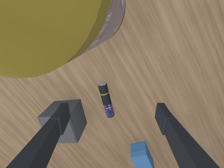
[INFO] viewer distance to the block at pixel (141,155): 169 millimetres
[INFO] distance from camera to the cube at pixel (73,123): 151 millimetres
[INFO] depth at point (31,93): 183 millimetres
